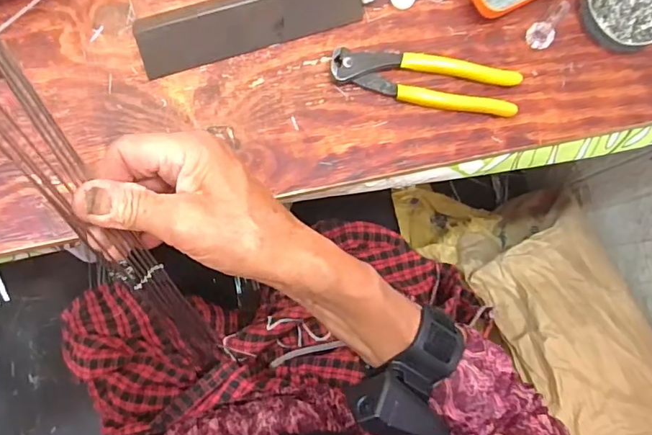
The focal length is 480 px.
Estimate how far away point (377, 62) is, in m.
0.412
